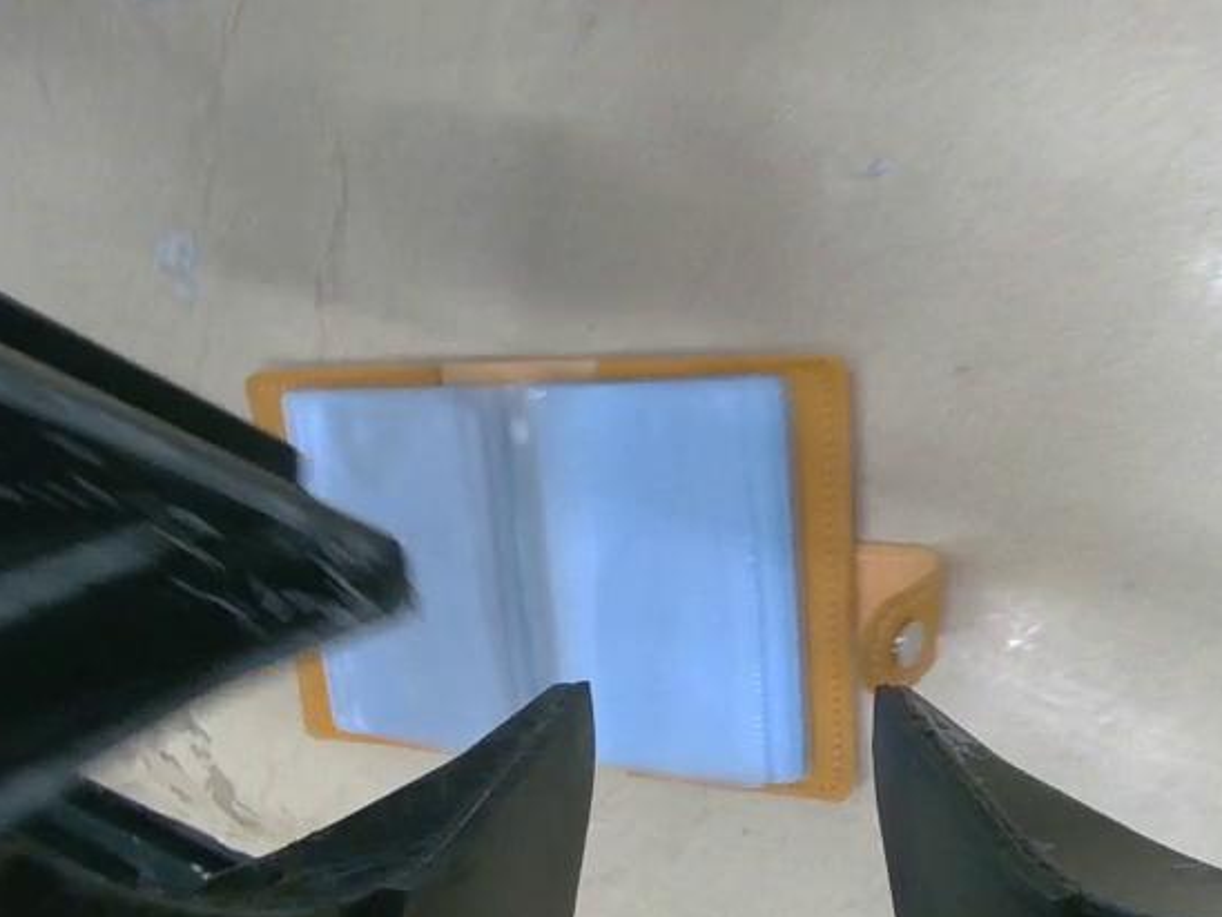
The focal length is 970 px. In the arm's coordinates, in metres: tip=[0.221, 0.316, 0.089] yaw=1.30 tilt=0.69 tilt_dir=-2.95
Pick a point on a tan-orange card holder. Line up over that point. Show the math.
Tan-orange card holder: pixel (873, 583)
Going straight down, the gripper lands at: (846, 601)
Gap right in the image: about 0.006 m
Gap up in the image: about 0.005 m
Image right, in the arm's axes = (cos(yaw), sin(yaw)) = (cos(1.30), sin(1.30)) = (0.267, 0.964)
Image up, in the arm's axes = (-sin(yaw), cos(yaw)) = (-0.964, 0.267)
Move = gap right * image right + gap up * image up = 0.006 * (0.267, 0.964) + 0.005 * (-0.964, 0.267) = (-0.003, 0.007) m
Target = tip + move = (0.221, 0.316) + (-0.003, 0.007) = (0.218, 0.323) m
Distance to move = sqrt((-0.003)^2 + 0.007^2) = 0.008 m
Lined up to begin with (within 0.02 m)? 0.008 < 0.02, so yes
